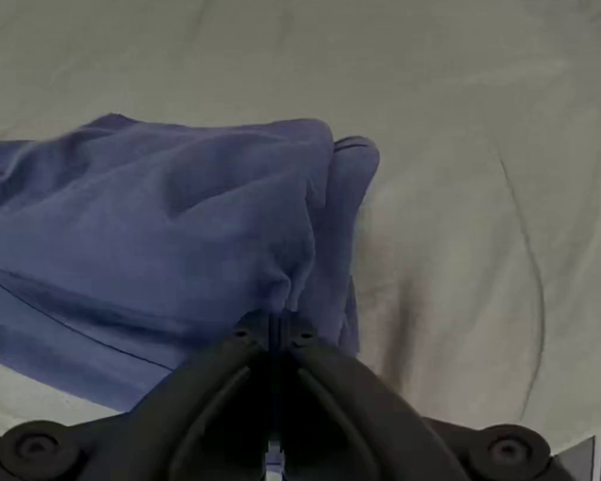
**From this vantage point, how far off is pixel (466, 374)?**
0.158m

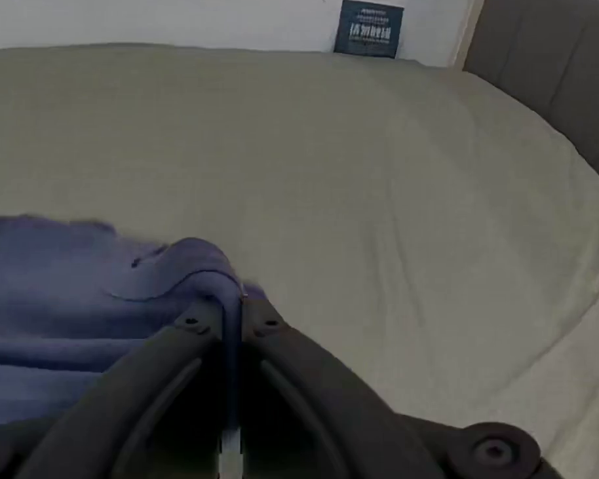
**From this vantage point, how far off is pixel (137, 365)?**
0.078m

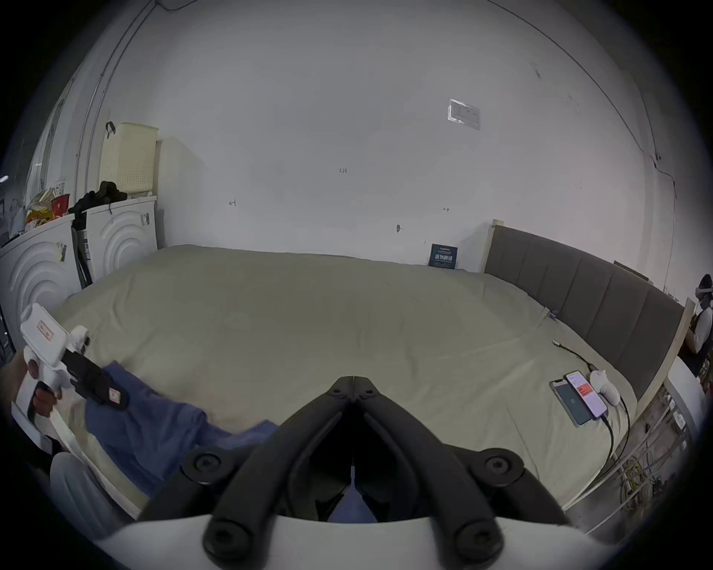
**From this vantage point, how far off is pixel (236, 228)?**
1.100m

